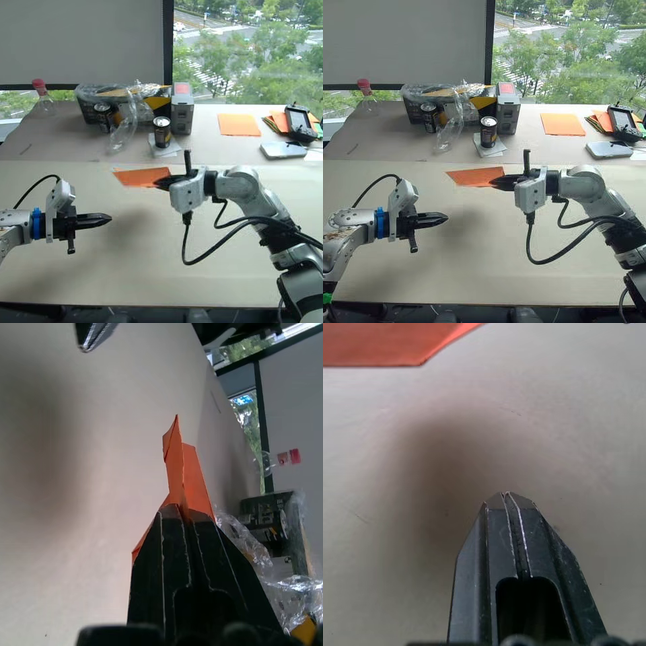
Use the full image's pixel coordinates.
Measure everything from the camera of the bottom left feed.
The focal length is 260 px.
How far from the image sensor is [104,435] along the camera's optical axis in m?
0.211

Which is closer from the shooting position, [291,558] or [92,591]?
[92,591]

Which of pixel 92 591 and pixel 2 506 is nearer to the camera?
pixel 2 506

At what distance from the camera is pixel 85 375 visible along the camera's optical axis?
0.677 feet

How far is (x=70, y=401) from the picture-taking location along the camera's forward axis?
187 millimetres

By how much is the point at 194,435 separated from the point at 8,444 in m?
0.286

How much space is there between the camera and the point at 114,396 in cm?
23.4

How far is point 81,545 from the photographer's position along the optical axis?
16.9cm

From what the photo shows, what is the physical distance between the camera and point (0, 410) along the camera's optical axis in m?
0.141

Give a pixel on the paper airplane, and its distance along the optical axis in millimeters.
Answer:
(183,474), 110 millimeters

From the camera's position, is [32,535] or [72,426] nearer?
[32,535]

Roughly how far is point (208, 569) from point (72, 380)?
18.0 cm

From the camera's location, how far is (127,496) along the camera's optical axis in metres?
0.219

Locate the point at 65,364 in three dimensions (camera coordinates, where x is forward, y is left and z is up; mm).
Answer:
(190, 70, 88)

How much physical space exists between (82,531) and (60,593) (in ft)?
0.128

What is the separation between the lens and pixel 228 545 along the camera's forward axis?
71 mm

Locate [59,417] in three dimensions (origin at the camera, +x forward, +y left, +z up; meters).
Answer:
(0.176, 0.068, 0.045)

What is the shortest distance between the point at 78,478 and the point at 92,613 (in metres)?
0.086
